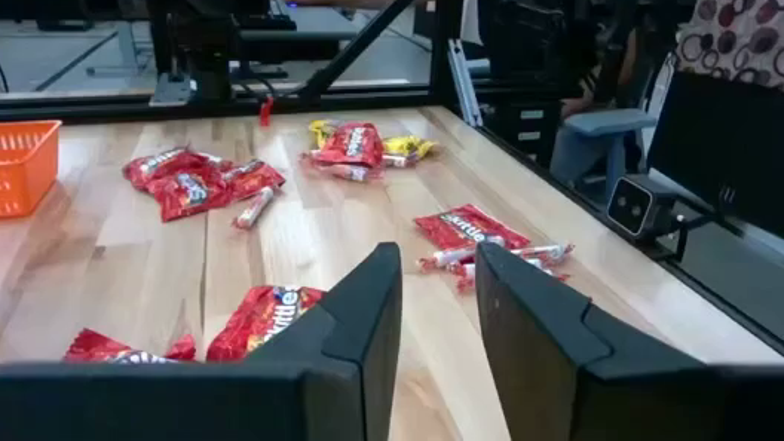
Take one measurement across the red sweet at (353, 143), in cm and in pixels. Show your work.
Actual size: about 6.8 cm
Opposite edges: (326, 142), (381, 146)
Size in pixels = sqrt((381 - 326)^2 + (146 - 142)^2) = 55 px
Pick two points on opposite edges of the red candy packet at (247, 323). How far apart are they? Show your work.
Actual size: about 7.2 cm
Opposite edges: (206, 356), (295, 287)
Size in pixels = sqrt((295 - 206)^2 + (356 - 287)^2) = 113 px
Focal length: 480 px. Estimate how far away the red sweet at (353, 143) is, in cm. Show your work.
Distance = focal length * actual size / size in pixels = 480 * 6.8 / 55 = 59.3 cm
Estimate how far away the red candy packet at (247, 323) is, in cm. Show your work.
Distance = focal length * actual size / size in pixels = 480 * 7.2 / 113 = 30.6 cm
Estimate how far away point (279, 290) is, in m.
0.340
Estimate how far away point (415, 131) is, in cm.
68.6
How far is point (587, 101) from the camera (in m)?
0.887
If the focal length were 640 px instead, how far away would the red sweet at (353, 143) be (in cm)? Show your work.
Distance = focal length * actual size / size in pixels = 640 * 6.8 / 55 = 79.1 cm
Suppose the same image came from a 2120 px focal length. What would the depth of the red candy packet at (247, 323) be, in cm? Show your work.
Distance = focal length * actual size / size in pixels = 2120 * 7.2 / 113 = 135.1 cm
